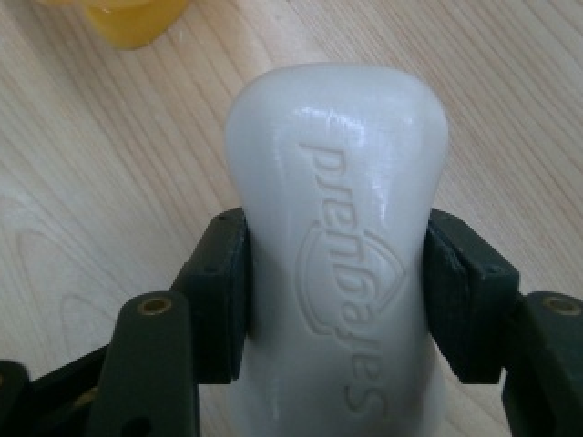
Which of pixel 137,99 or the white soap bar at 339,246 is the shorter distance from the camera?
=> the white soap bar at 339,246
Could you estimate how far pixel 234,366 is from the camera?
=> 0.072 meters
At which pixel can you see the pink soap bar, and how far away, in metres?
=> not in this picture
Roughly how far is pixel 79,210 from pixel 558,133 in the actual scene?
=> 0.178 meters
